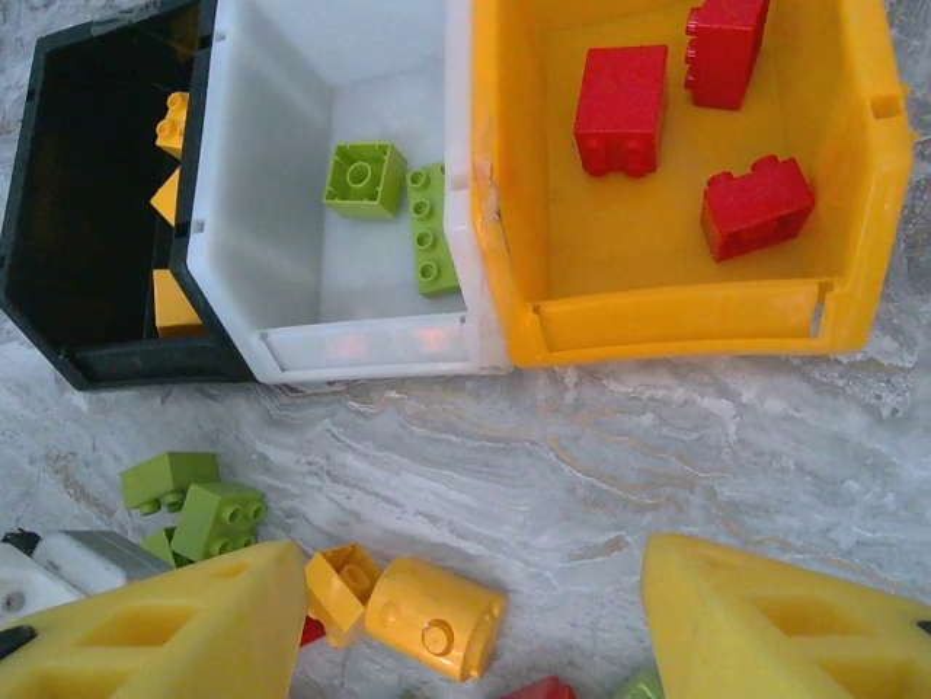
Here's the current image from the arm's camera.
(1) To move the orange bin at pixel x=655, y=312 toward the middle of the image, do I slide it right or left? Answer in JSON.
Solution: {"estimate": "left"}
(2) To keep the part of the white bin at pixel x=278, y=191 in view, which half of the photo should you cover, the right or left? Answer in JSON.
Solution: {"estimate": "right"}
